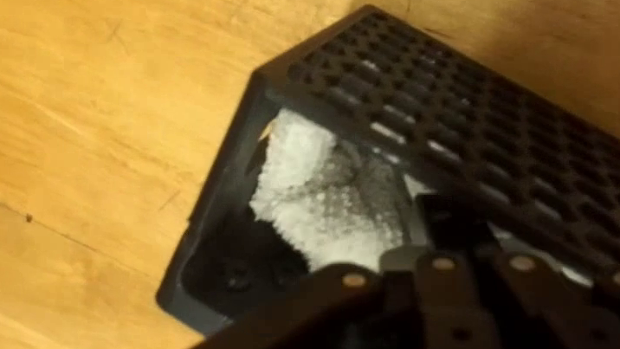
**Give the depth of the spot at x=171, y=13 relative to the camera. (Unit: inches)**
11.9 in

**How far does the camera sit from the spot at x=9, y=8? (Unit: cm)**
32.9 cm

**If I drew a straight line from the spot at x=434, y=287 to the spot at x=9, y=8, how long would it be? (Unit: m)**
0.295 m

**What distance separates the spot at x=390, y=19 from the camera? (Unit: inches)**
10.2 in

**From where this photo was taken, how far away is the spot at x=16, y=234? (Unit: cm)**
38.9 cm

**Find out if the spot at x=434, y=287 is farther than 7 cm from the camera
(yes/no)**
yes

